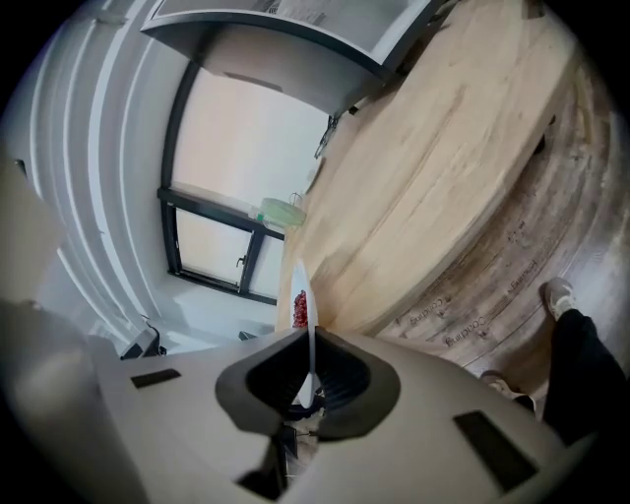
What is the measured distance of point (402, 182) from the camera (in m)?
0.111

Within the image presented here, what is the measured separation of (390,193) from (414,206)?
3.6 cm

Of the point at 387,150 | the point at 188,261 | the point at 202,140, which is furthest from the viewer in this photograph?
the point at 188,261

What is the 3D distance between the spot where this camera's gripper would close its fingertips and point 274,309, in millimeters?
1698

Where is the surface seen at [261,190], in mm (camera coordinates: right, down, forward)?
(-380, -455, 976)

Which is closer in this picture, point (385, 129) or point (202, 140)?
point (385, 129)

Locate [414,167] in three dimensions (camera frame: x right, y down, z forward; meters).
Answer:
(0.083, -0.072, 0.100)

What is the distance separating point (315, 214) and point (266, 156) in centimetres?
81.3

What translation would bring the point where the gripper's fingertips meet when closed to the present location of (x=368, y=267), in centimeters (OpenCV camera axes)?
(5.3, -4.2, 1.6)

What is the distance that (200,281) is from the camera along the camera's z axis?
4.476ft

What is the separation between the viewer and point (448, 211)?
69 mm

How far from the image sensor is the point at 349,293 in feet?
0.441

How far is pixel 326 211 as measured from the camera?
0.269 m

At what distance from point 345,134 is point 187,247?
5.076 feet

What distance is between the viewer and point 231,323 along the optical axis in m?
1.454

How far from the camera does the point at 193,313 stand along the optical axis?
131.4 cm

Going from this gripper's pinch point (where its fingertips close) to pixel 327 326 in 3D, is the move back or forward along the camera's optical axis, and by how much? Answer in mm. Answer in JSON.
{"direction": "forward", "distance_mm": 44}

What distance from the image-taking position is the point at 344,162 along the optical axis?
26.4 cm

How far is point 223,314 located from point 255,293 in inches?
15.99

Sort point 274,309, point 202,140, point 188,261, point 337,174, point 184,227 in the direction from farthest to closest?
1. point 274,309
2. point 188,261
3. point 184,227
4. point 202,140
5. point 337,174

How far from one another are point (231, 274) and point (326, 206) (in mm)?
1467

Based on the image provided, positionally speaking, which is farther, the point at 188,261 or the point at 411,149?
the point at 188,261

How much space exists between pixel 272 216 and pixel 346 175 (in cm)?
22.6

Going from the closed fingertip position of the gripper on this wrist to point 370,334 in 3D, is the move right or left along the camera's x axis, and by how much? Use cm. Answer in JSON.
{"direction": "right", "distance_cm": 5.0}

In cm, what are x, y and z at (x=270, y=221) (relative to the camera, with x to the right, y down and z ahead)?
(-12.7, -9.3, 40.9)

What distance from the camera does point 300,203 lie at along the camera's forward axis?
567 mm

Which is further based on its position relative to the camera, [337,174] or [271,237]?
[271,237]
